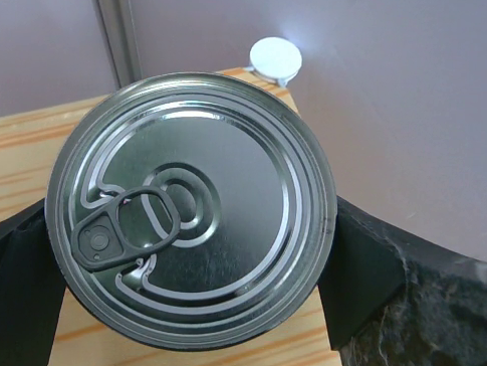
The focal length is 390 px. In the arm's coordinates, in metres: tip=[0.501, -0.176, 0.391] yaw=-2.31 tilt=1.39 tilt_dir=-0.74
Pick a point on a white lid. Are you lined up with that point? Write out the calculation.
White lid: at (275, 58)
Spot straight below the gripper: (193, 193)
Offset right in the picture ≈ 0.055 m
Offset up in the picture ≈ 0.125 m
Picture right, in the arm's axes = (cos(yaw), sin(yaw)) = (cos(-2.31), sin(-2.31)) = (-0.674, -0.739)
Picture up, in the arm's axes = (-sin(yaw), cos(yaw)) = (0.739, -0.674)
Move = offset right * picture right + offset up * picture up = 0.055 * (-0.674, -0.739) + 0.125 * (0.739, -0.674) = (0.055, -0.125) m
New position = tip + move = (0.501, -0.176) + (0.055, -0.125) = (0.556, -0.301) m
Distance to move = sqrt(0.055^2 + (-0.125)^2) = 0.137 m
Lined up (within 0.02 m)? 0.137 >= 0.02, so no
